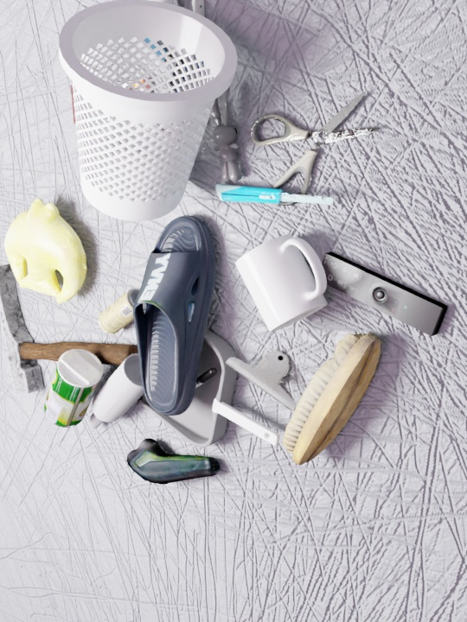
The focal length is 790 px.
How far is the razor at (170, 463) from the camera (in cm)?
113.7
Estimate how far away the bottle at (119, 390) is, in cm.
118.1
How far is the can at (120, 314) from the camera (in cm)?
114.6
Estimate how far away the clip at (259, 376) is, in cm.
98.5
